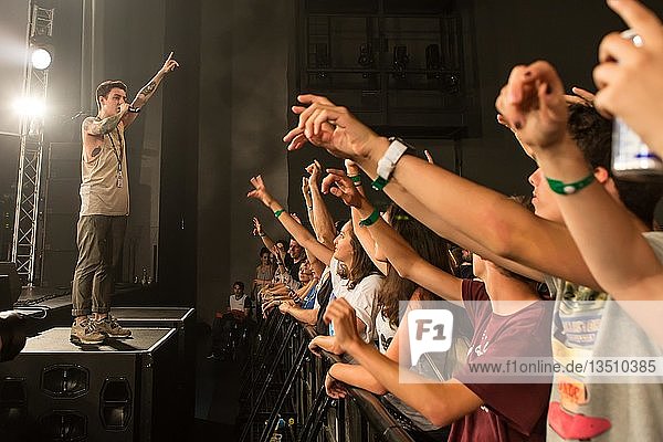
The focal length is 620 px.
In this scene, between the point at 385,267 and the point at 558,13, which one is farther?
the point at 558,13

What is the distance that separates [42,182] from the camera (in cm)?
552

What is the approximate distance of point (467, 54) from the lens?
21.5ft

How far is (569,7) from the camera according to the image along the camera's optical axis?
6.14 meters

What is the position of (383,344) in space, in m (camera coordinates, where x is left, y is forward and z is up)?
(-0.15, 1.74, -0.34)

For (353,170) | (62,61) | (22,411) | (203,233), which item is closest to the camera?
(353,170)

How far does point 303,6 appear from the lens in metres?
6.50

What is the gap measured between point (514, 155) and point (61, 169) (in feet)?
14.4

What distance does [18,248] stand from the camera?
542 cm

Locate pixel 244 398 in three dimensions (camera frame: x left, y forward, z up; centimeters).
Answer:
(67, 483, -137)

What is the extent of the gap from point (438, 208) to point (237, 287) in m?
6.60

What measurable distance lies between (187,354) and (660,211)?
12.6 ft

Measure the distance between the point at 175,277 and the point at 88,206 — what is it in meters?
4.03

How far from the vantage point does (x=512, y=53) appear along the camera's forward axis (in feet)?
21.3

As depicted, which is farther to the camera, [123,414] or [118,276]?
[118,276]

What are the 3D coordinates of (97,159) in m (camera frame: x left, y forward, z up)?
(1.12, 2.99, 0.29)

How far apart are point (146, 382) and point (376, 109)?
164 inches

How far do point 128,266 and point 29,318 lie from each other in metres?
5.11

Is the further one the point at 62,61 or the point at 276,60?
the point at 276,60

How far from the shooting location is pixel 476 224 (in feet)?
2.84

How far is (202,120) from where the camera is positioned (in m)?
8.18

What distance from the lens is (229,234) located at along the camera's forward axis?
8.03m

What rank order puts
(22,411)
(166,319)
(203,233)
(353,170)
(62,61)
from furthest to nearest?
(203,233) → (62,61) → (166,319) → (22,411) → (353,170)
